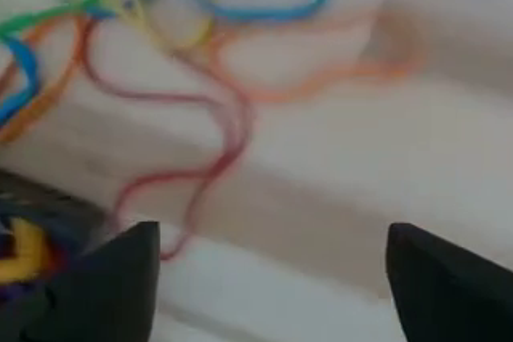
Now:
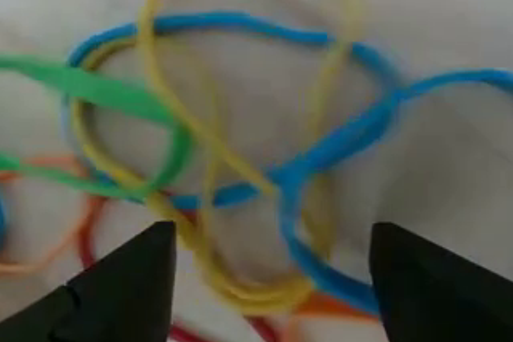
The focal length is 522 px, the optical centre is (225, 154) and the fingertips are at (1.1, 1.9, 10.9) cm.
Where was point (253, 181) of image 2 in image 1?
out of view
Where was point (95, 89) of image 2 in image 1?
out of view
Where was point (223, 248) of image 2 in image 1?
[157, 21]
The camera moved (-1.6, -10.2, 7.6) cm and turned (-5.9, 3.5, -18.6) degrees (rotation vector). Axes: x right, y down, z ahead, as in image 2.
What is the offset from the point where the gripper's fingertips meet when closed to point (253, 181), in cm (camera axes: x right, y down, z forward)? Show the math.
Same point in image 1: out of view, so can't triangulate
Depth ≈ 11.5 cm
Right of the camera = (x - centre x) × depth / focal length = (253 - 225) × 11.5 / 522 = 0.6 cm
Down from the camera = (y - centre y) × depth / focal length = (181 - 154) × 11.5 / 522 = 0.6 cm
Offset = (right, down, depth) - fingertips = (0.6, 0.6, 11.5) - (1.1, 1.9, 10.9) = (-0.5, -1.3, 0.6) cm
Is that point where the fingertips would close? maybe
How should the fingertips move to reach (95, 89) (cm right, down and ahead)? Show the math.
Same point in image 1: out of view, so can't triangulate
Depth ≈ 11.8 cm
Right of the camera = (x - centre x) × depth / focal length = (95 - 225) × 11.8 / 522 = -2.9 cm
Down from the camera = (y - centre y) × depth / focal length = (89 - 154) × 11.8 / 522 = -1.5 cm
Offset = (right, down, depth) - fingertips = (-2.9, -1.5, 11.8) - (1.1, 1.9, 10.9) = (-4.0, -3.4, 0.9) cm
Is that point where the fingertips would close? no
